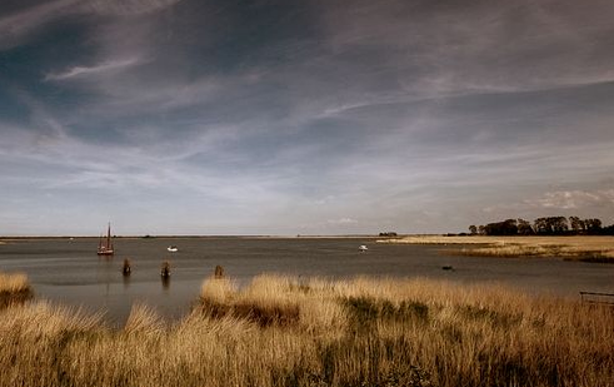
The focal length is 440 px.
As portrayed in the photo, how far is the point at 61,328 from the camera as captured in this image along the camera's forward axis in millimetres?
9484

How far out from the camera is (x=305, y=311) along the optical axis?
13162 millimetres

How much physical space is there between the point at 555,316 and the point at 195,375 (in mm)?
9796

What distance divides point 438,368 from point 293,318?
617 cm

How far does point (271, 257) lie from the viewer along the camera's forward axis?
67910 mm

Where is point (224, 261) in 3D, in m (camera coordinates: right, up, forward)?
(-10.99, -8.59, 55.63)

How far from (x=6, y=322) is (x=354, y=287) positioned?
12446mm

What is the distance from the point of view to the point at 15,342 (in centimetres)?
775

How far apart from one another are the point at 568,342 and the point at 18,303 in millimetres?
16478

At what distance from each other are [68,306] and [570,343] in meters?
16.2

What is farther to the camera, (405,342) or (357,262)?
(357,262)

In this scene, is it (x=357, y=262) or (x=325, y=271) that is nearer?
(x=325, y=271)

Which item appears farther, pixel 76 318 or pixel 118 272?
pixel 118 272

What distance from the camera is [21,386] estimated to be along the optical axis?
484 cm

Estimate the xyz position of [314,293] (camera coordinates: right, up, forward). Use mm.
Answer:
(30, -3655, 16878)

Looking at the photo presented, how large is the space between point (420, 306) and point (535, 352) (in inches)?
254

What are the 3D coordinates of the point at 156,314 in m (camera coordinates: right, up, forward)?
(-5.36, -4.28, 14.90)

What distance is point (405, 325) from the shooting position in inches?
444

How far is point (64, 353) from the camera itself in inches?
278

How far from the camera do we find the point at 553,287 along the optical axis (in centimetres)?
2947

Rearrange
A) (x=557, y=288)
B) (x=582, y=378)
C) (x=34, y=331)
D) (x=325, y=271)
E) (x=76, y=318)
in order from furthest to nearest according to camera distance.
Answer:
(x=325, y=271) → (x=557, y=288) → (x=76, y=318) → (x=34, y=331) → (x=582, y=378)

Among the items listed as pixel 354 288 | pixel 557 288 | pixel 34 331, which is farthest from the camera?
pixel 557 288

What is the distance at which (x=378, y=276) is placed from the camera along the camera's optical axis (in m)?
34.4
